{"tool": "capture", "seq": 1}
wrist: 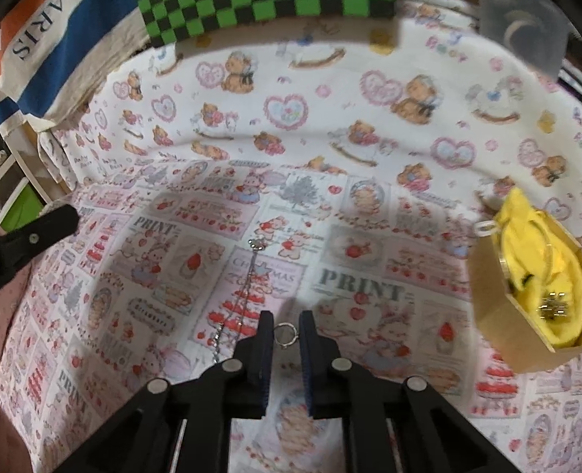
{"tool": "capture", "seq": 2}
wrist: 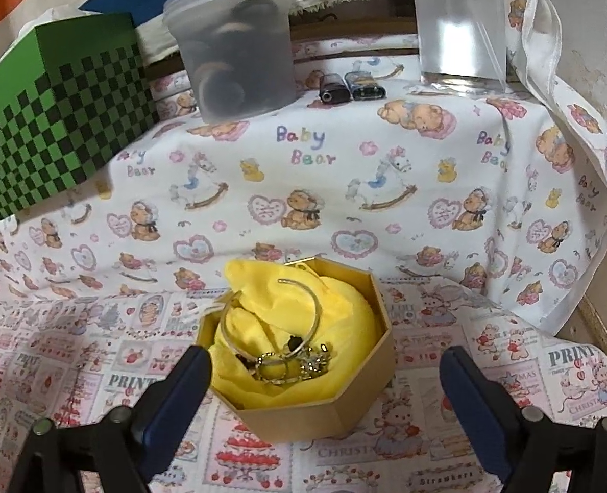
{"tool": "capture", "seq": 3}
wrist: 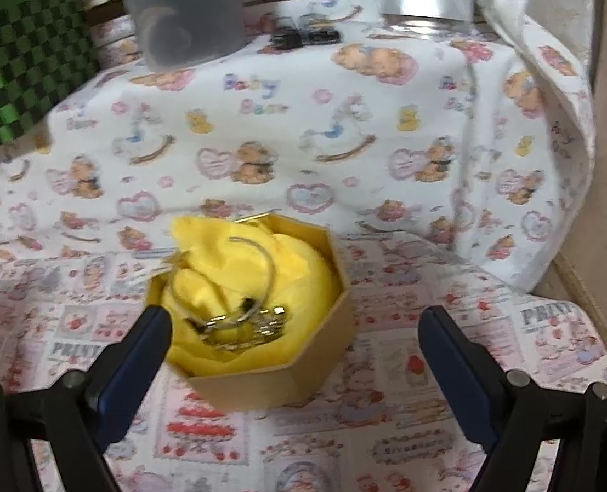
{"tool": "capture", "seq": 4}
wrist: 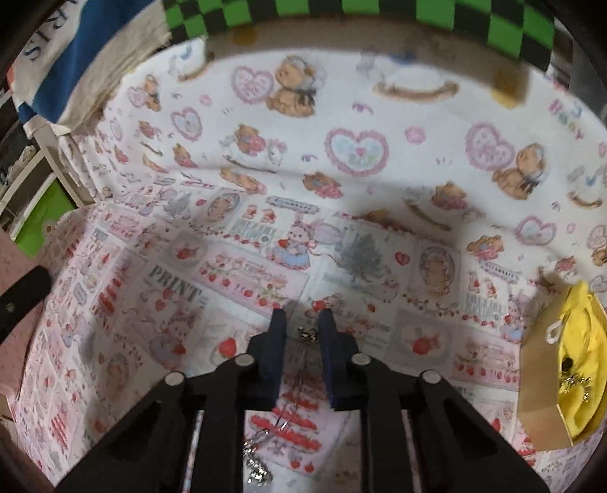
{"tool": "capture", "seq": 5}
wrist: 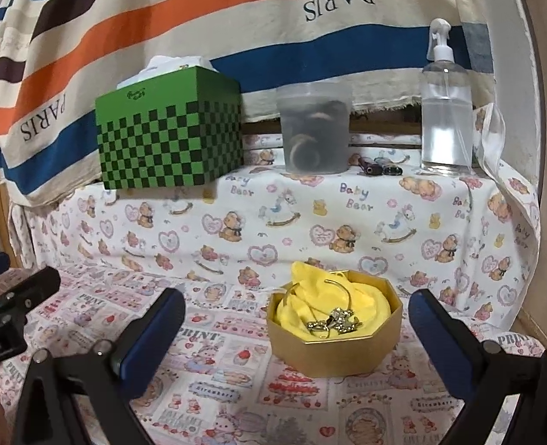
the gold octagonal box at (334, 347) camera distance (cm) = 18
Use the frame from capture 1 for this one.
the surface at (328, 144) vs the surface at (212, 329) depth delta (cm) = 5
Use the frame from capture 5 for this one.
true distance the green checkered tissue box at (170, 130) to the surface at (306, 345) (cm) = 25
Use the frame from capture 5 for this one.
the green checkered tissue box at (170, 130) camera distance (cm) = 27
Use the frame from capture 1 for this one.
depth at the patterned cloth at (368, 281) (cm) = 15
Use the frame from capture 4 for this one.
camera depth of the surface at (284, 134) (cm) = 13
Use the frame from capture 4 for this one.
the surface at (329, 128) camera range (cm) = 11
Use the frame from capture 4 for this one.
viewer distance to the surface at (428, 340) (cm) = 12
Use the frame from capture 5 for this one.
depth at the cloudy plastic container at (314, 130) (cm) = 28
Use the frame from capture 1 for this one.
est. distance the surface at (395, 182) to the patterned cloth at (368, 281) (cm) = 10
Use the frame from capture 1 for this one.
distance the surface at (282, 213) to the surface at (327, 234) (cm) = 4
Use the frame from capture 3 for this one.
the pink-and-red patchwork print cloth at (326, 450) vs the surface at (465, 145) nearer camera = pink-and-red patchwork print cloth at (326, 450)
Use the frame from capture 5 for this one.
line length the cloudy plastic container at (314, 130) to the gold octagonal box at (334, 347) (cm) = 22
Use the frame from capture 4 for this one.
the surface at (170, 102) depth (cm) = 13
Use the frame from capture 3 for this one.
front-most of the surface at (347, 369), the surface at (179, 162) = surface at (347, 369)
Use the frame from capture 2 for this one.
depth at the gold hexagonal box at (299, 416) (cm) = 14
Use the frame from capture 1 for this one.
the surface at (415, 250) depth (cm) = 16
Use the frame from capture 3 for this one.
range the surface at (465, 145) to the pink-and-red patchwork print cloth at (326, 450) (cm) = 21
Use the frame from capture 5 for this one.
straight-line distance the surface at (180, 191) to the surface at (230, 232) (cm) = 8
